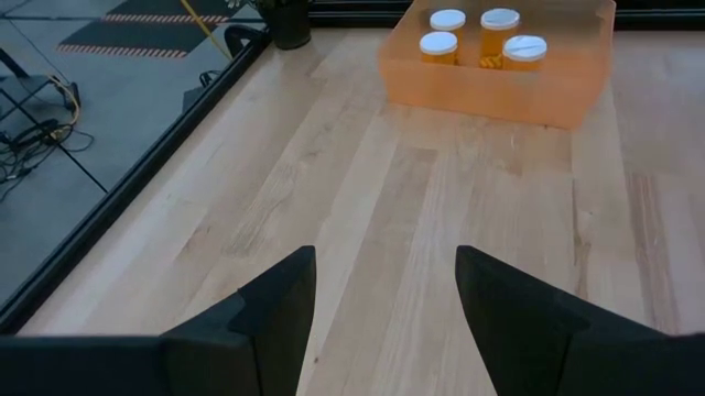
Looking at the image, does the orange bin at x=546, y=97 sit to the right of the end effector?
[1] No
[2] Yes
[2]

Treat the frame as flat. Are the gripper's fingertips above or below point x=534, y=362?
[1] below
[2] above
[2]

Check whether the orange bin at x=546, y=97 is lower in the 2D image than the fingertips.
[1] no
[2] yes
[1]

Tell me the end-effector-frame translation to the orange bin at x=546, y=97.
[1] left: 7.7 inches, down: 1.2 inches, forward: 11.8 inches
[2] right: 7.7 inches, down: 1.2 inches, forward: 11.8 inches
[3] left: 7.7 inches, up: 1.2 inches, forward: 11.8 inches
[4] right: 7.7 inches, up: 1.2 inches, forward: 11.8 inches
[4]

